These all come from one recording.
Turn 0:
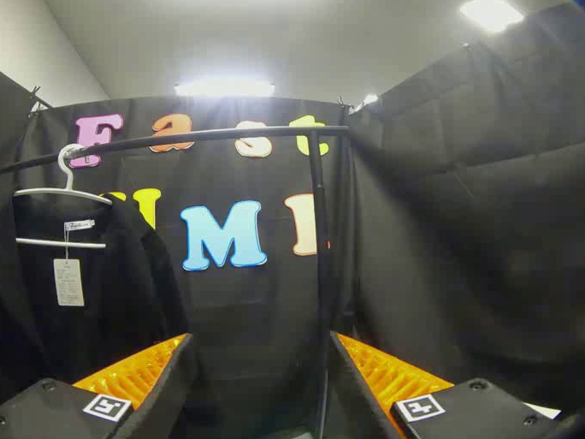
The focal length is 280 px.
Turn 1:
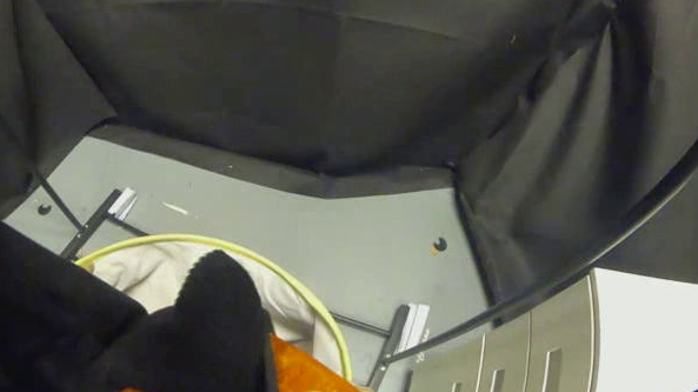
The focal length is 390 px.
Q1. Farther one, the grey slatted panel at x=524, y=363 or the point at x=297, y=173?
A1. point at x=297, y=173

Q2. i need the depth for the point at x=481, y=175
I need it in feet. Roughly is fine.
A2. 3

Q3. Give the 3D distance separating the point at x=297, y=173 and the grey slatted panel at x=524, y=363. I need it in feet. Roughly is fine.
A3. 3

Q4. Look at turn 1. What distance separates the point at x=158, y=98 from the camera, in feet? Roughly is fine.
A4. 3

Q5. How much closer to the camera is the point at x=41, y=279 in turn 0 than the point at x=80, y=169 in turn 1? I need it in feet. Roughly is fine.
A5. 2

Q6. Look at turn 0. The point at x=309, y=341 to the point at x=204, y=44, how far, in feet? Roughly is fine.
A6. 9

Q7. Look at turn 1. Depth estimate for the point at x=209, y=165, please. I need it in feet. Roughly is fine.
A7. 3

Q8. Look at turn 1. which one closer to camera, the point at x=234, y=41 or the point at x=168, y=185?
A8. point at x=234, y=41

